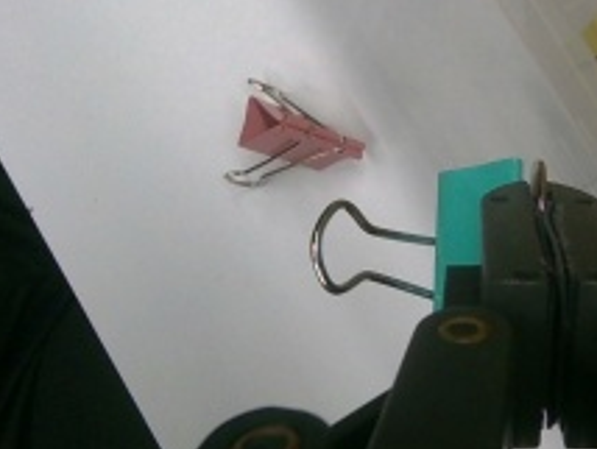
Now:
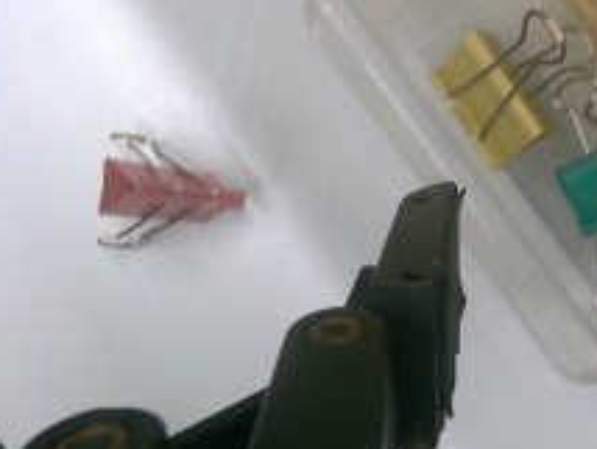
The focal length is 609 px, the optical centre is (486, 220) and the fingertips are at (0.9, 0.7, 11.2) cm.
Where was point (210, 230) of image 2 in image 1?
[323, 177]
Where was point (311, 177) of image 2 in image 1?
[423, 136]
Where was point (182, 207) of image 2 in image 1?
[311, 149]
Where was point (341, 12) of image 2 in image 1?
out of view
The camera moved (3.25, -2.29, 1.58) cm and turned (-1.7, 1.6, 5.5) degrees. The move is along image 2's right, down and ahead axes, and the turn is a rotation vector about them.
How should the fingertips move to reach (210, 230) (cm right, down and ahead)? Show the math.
Same point in image 1: (323, 177)
Lens distortion: small
Corrected for the turn = (323, 177) rotated by (1.7, -1.6, -5.5) degrees = (300, 175)
Disparity in x = 300 - 210 = 90 px
Pixels from centre = 300 - 486 = -186 px
Depth = (focal length × move right - pixels from centre × move ahead) / disparity = (609 × 3.25 - (-186) × 1.58) / 90 = (1979.25 - (-293.88)) / 90 = 2273.13 / 90 = 25.3 cm
Right of the camera = (x - centre x) × depth / focal length = (210 - 486) × 25.3 / 609 = -11.5 cm
Down from the camera = (y - centre y) × depth / focal length = (230 - 220) × 25.3 / 609 = 0.4 cm
From the fingertips = (right, down, depth) - fingertips = (-11.5, 0.4, 25.3) - (0.9, 0.7, 11.2) = (-12.4, -0.3, 14.1) cm
Would closing now pinch that exact spot? no
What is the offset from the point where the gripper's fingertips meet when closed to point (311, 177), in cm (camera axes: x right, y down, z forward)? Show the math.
Same point in image 1: (423, 136)
Lens distortion: small
Corrected for the turn = (423, 136) rotated by (1.7, -1.6, -5.5) degrees = (397, 125)
Disparity in x = 397 - 311 = 86 px
Pixels from centre = 397 - 486 = -89 px
Depth = (focal length × move right - pixels from centre × move ahead) / disparity = (609 × 3.25 - (-89) × 1.58) / 86 = (1979.25 - (-140.62)) / 86 = 2119.87 / 86 = 24.6 cm
Right of the camera = (x - centre x) × depth / focal length = (311 - 486) × 24.6 / 609 = -7.1 cm
Down from the camera = (y - centre y) × depth / focal length = (177 - 220) × 24.6 / 609 = -1.7 cm
From the fingertips = (right, down, depth) - fingertips = (-7.1, -1.7, 24.6) - (0.9, 0.7, 11.2) = (-8.0, -2.4, 13.4) cm
Would closing now pinch that exact spot? no
